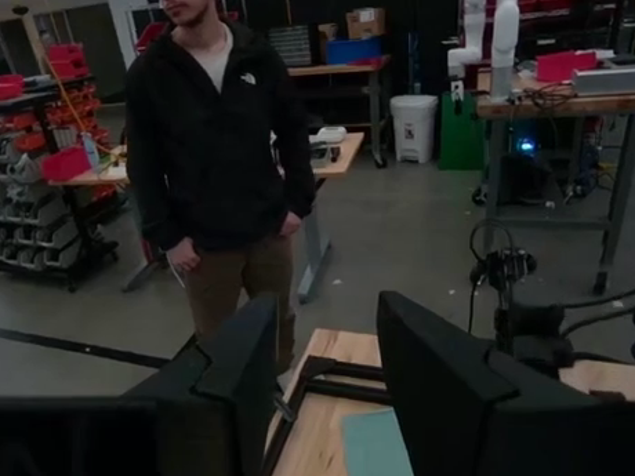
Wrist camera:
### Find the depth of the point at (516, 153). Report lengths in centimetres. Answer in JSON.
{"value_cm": 348.8}

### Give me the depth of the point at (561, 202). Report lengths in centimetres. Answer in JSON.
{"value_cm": 275.2}

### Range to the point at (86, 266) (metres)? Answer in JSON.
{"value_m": 3.226}

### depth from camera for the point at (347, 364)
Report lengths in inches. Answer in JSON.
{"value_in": 35.3}

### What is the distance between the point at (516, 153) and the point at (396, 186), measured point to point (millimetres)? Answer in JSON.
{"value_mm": 1118}

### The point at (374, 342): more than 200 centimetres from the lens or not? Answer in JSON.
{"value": false}

